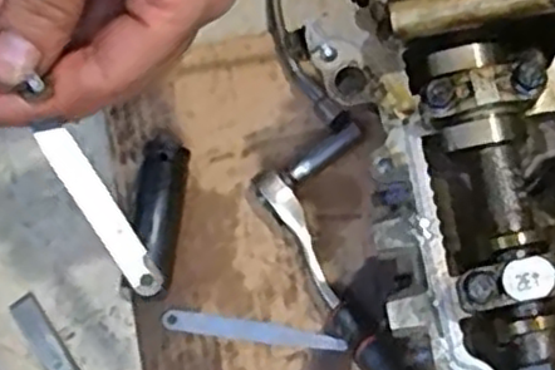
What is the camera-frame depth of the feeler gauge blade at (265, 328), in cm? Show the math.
Opposite edges: (161, 319), (346, 346)
Physical span parallel to the image plane ≈ 9.9 cm
Apparent span = sqrt((346 - 161)^2 + (346 - 319)^2) = 187 px
Focal length ≈ 830 px
Depth = focal length * physical span / apparent span = 830 * 9.9 / 187 = 43.9 cm
